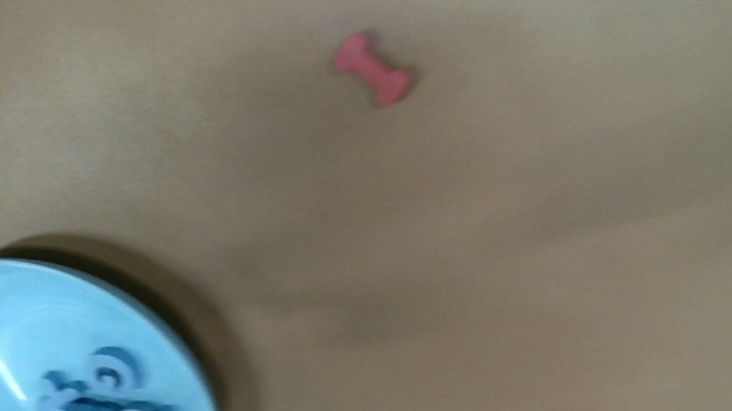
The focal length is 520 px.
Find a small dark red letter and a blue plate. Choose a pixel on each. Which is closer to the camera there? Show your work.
Small dark red letter: pixel (374, 70), depth ≈ 22.2 cm
Blue plate: pixel (172, 350), depth ≈ 27.5 cm
Depths: 22.2 < 27.5
Closer to the camera: small dark red letter
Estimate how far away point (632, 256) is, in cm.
25.0
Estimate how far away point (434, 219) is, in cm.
25.3
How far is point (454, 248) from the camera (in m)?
0.258
